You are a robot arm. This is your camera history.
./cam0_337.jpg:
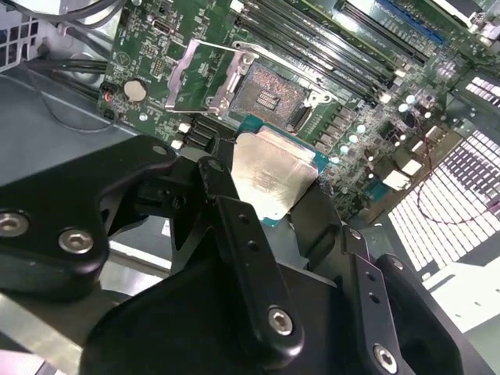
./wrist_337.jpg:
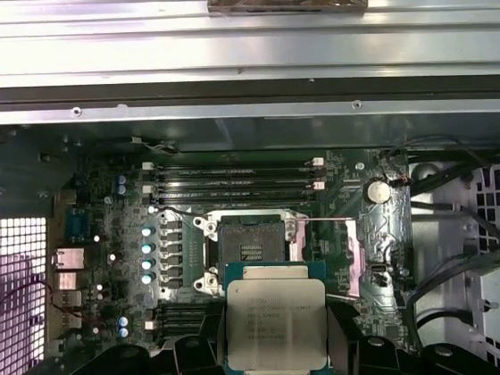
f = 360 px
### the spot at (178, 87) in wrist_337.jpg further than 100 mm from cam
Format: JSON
{"value": true}

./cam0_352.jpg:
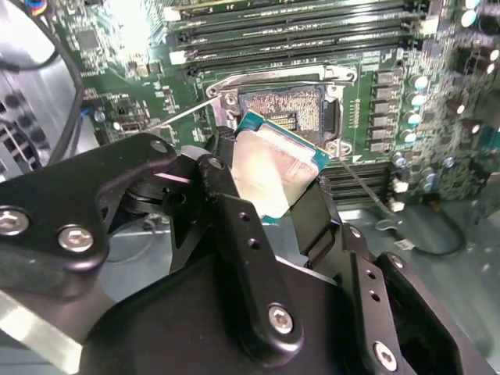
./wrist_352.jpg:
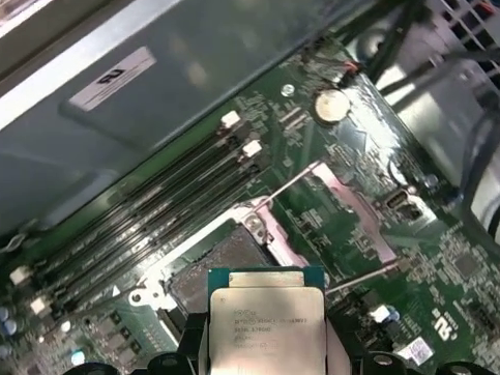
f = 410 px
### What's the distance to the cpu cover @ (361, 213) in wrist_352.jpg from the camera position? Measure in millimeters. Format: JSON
{"value_mm": 246}

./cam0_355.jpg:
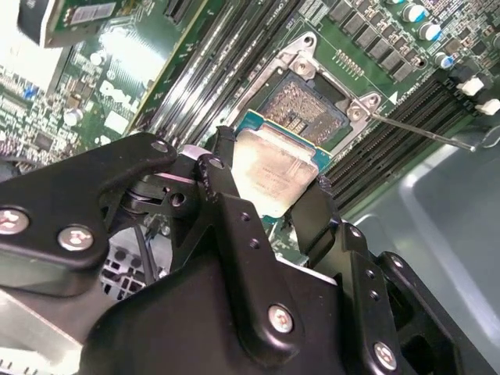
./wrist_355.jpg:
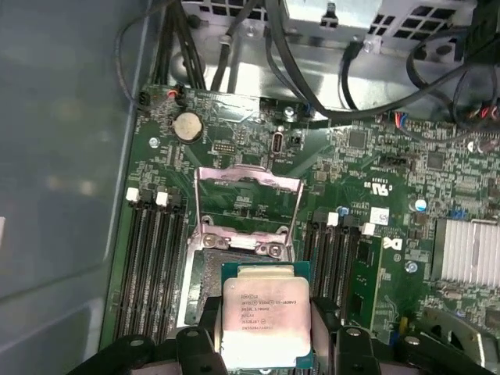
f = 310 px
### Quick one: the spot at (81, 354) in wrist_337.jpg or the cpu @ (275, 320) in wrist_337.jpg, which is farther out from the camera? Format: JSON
{"value": "spot at (81, 354) in wrist_337.jpg"}

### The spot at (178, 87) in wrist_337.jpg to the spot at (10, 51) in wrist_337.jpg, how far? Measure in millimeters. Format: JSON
{"value_mm": 284}

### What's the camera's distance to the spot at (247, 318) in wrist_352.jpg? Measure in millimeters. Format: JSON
{"value_mm": 155}

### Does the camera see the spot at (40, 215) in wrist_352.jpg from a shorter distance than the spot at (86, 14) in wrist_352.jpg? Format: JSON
{"value": false}

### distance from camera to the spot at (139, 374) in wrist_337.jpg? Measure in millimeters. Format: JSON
{"value_mm": 103}

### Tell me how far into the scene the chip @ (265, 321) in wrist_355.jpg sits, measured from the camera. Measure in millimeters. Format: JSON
{"value_mm": 152}

